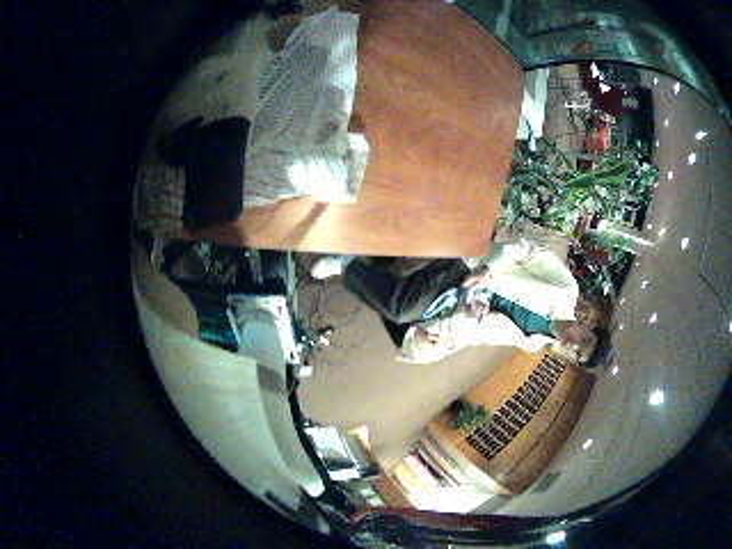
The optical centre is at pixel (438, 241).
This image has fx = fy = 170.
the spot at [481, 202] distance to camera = 40.8 centimetres
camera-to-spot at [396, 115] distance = 23.2 centimetres
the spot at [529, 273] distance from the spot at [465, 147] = 66.1 centimetres
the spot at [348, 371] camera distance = 120.8 centimetres
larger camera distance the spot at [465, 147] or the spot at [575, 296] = the spot at [575, 296]
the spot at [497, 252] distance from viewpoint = 75.7 centimetres
